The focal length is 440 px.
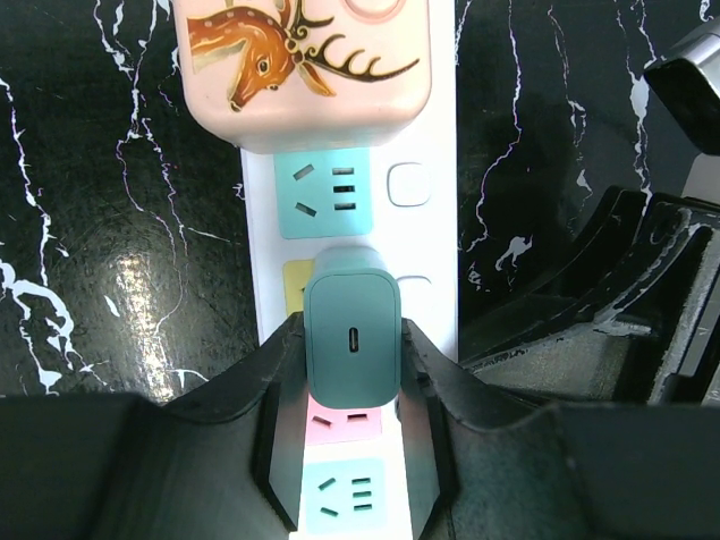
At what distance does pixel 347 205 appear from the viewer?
6.37 inches

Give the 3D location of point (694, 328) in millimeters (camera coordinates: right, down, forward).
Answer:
(97, 17, 126)

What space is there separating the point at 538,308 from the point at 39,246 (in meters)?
0.200

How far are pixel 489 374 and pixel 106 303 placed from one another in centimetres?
15.6

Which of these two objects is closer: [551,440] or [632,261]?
[551,440]

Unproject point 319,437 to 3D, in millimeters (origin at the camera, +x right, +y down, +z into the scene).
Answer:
(-17, 68, 178)

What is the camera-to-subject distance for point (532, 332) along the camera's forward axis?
0.511 ft

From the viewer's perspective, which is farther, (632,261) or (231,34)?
(632,261)

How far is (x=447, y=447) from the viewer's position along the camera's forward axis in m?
0.072

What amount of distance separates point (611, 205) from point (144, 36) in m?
0.196

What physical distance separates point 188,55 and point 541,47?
0.167 metres

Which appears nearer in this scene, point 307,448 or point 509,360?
point 509,360

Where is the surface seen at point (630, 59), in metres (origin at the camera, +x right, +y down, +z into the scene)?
(0.133, -0.103, 0.214)

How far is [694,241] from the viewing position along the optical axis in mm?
123

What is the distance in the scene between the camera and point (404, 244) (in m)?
0.166

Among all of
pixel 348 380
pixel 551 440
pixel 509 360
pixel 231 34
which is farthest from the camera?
pixel 509 360

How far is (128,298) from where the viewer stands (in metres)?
0.184

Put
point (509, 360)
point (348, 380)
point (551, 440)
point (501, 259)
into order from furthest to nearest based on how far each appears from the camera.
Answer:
point (501, 259)
point (509, 360)
point (348, 380)
point (551, 440)

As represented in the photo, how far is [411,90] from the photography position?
10.8 centimetres

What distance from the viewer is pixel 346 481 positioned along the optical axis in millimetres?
184

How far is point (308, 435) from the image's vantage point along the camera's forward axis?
177 millimetres

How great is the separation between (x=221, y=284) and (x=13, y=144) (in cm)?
9.3
